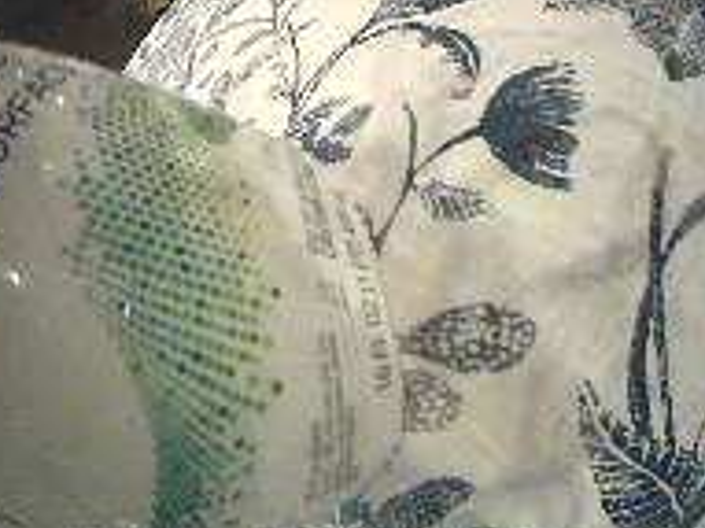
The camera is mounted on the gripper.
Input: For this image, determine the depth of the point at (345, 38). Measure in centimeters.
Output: 9 centimeters, roughly.
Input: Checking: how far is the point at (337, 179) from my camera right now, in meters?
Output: Looks like 0.09 meters.
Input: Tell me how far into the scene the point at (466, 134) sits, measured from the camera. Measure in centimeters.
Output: 7 centimeters, roughly.
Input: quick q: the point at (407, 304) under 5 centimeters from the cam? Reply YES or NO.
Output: NO
